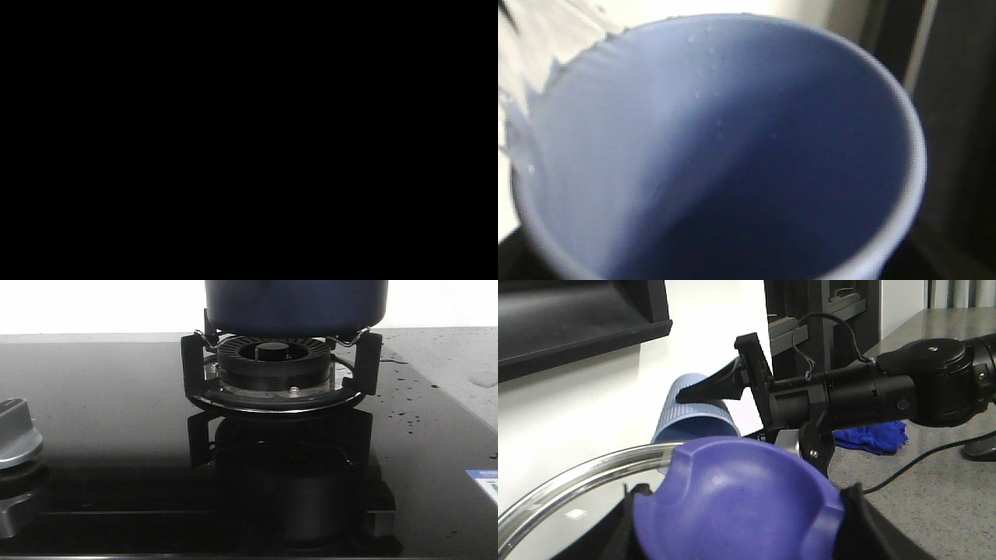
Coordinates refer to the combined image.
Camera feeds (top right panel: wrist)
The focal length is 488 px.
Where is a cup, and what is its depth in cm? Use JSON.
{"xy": [720, 179], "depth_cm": 15.7}
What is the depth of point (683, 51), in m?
0.14
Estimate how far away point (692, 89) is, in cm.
14.4
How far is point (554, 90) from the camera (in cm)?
11.1
